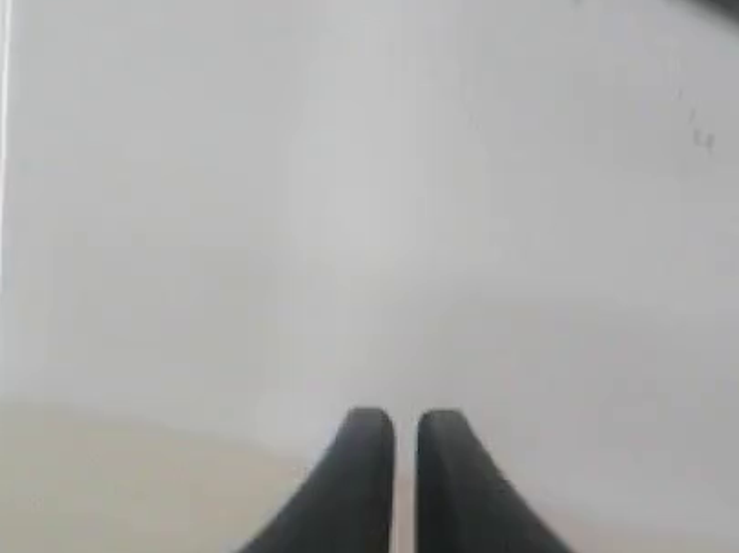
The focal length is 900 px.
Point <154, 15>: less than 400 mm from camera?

no

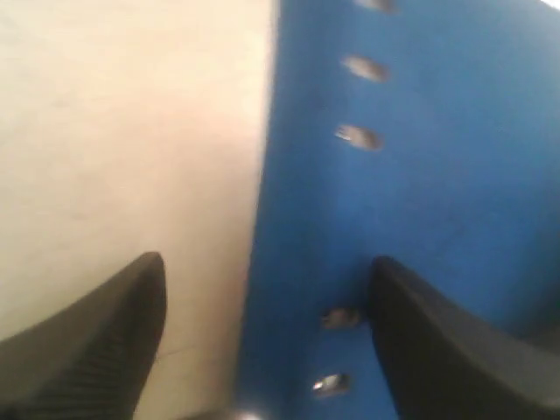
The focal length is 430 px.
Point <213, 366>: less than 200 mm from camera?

yes

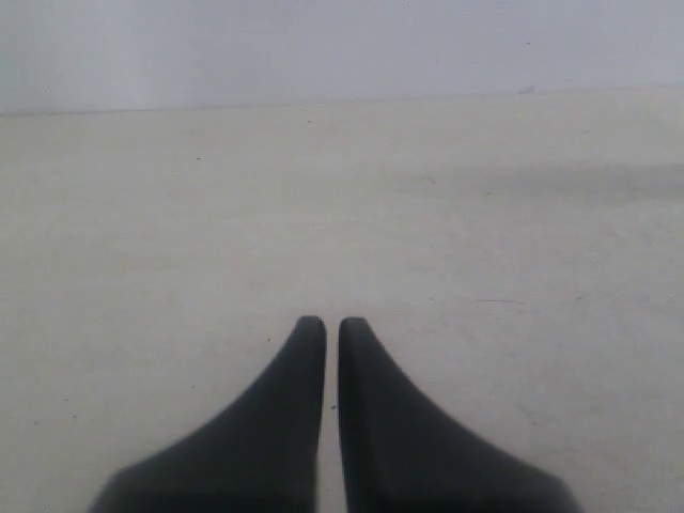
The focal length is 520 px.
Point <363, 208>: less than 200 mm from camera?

no

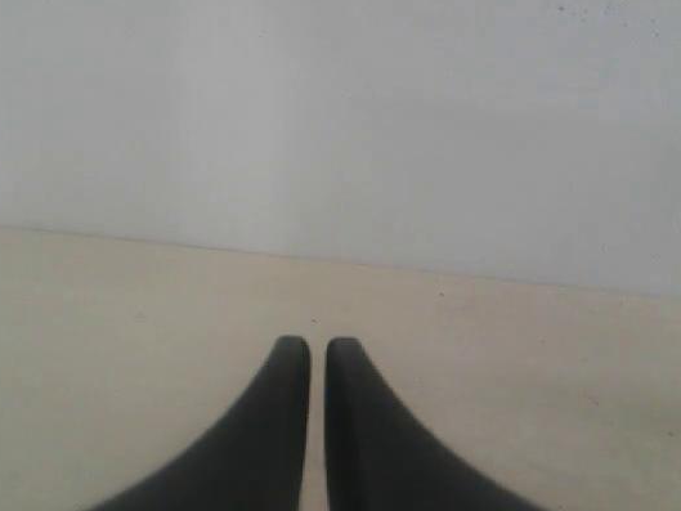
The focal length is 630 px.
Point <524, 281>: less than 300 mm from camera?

no

